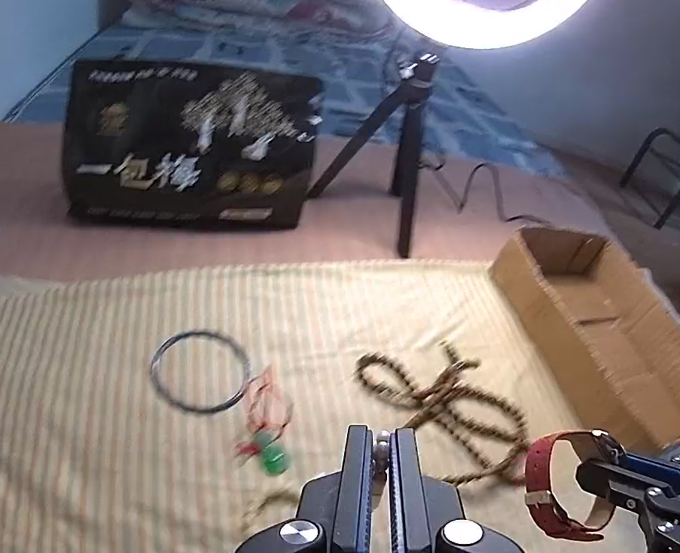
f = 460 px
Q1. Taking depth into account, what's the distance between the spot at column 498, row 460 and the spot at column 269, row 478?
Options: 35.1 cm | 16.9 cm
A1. 16.9 cm

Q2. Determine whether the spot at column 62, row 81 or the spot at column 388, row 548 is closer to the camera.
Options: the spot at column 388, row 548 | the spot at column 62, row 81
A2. the spot at column 388, row 548

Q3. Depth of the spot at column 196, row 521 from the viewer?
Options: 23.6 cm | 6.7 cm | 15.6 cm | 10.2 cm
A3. 23.6 cm

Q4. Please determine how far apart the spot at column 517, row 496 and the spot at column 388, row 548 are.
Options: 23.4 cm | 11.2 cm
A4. 11.2 cm

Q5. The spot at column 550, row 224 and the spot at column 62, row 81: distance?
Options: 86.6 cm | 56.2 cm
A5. 86.6 cm

